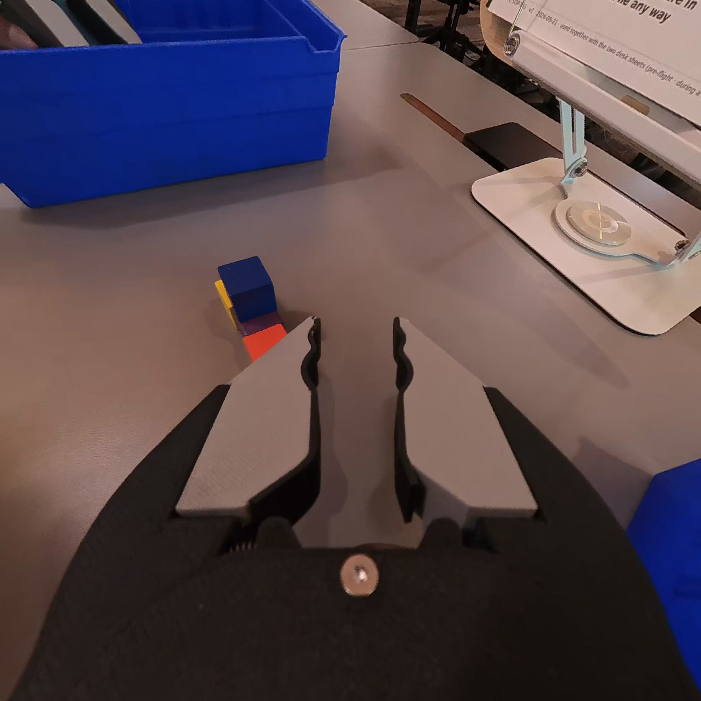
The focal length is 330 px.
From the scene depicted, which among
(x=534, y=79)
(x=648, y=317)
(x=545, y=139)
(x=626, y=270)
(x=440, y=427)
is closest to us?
(x=440, y=427)

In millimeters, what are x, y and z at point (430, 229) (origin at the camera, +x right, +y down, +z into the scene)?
(76, -114, 307)

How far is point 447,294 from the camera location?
0.266 metres

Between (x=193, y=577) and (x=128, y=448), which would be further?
(x=128, y=448)

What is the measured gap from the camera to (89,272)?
0.245 m

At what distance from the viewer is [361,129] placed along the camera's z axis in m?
0.392

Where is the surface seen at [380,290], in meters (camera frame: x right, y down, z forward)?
(0.025, -0.048, 0.262)

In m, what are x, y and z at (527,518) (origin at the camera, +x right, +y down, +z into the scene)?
(0.034, 0.032, 0.061)

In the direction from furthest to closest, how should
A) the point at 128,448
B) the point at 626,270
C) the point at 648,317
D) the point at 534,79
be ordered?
the point at 626,270 > the point at 648,317 > the point at 534,79 > the point at 128,448

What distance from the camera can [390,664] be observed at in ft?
0.135

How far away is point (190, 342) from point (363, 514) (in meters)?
0.156

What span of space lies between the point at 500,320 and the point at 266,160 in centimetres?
26.8

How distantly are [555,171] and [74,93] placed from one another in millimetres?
452

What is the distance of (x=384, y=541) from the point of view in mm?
171

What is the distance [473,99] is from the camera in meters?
0.465

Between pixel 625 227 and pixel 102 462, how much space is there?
0.469m

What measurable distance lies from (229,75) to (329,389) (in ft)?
0.816

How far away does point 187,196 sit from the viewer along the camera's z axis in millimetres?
299

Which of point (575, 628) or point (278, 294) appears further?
point (278, 294)

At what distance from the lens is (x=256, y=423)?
0.082m

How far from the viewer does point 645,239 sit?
317 millimetres

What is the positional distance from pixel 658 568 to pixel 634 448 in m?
0.092
